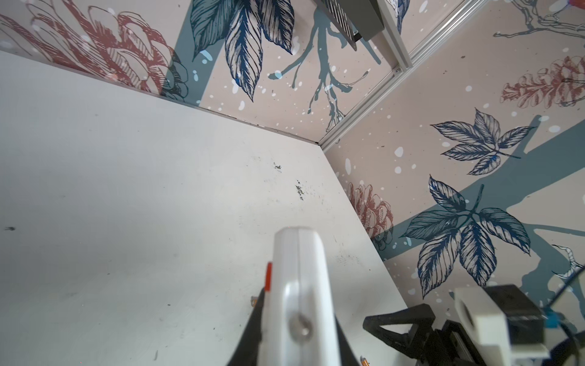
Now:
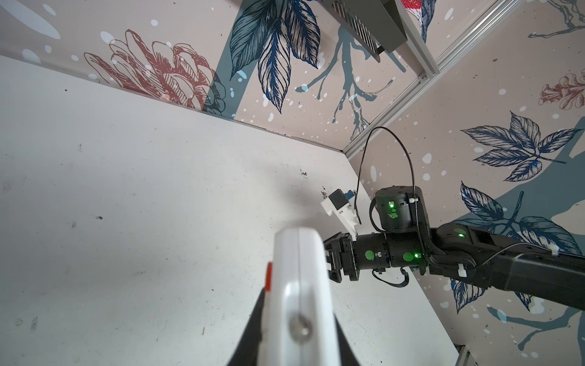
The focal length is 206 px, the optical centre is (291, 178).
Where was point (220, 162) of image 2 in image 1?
[181, 155]
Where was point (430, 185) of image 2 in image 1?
[402, 178]
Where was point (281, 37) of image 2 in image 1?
[250, 15]
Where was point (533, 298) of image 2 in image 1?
[488, 282]
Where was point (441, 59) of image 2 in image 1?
[415, 53]
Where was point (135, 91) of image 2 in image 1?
[70, 67]
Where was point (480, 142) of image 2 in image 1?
[448, 137]
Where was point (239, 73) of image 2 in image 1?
[202, 54]
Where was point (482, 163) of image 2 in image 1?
[448, 157]
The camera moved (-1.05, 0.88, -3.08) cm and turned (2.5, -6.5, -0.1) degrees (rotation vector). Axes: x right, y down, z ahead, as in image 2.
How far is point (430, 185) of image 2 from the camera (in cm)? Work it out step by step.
Match in image 1: (402, 178)
Lens distortion: small
With the camera's turn undone = (402, 178) rotated by (-2.5, 6.5, 0.1) degrees = (434, 188)
Parallax in x = 434 − 430 = 4 px, too small to triangulate
Estimated depth ≈ 71.2 cm
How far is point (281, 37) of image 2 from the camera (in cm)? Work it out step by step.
Match in image 1: (250, 15)
Lens distortion: small, but non-square pixels can throw off triangulation
Estimated depth ≈ 48.1 cm
